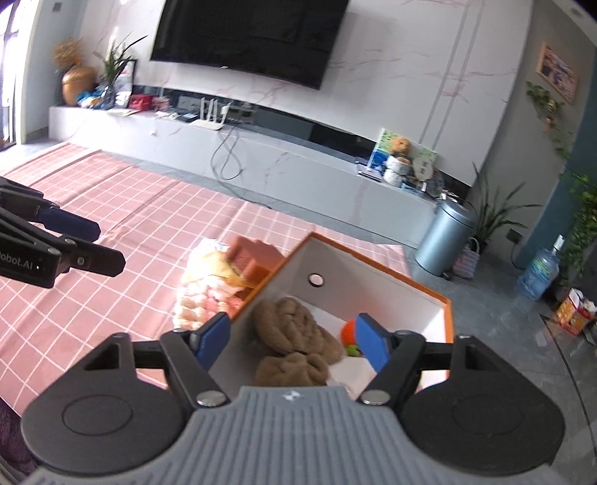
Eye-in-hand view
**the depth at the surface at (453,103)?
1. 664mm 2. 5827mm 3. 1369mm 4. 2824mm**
3

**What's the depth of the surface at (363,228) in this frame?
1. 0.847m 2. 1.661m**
2

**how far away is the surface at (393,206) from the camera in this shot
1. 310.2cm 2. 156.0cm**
2

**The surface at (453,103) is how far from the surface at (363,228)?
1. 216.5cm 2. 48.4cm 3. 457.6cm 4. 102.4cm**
4

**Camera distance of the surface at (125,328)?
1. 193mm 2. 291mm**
2

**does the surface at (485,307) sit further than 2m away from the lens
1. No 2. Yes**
1

